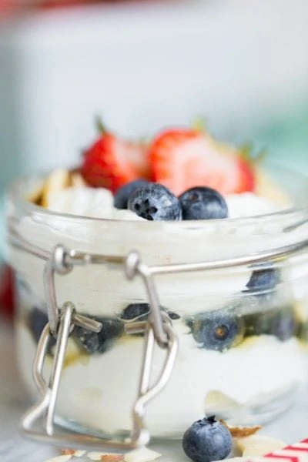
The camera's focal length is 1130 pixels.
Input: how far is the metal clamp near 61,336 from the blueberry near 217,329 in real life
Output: 4.9 cm
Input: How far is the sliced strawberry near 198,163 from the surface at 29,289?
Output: 7.2 cm
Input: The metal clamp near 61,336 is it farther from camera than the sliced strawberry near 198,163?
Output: no
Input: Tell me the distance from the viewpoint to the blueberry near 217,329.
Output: 34.2 cm
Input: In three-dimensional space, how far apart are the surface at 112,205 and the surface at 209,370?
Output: 6.3 cm
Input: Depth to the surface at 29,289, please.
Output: 36.8 cm
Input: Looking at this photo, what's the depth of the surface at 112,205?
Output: 36.6 cm
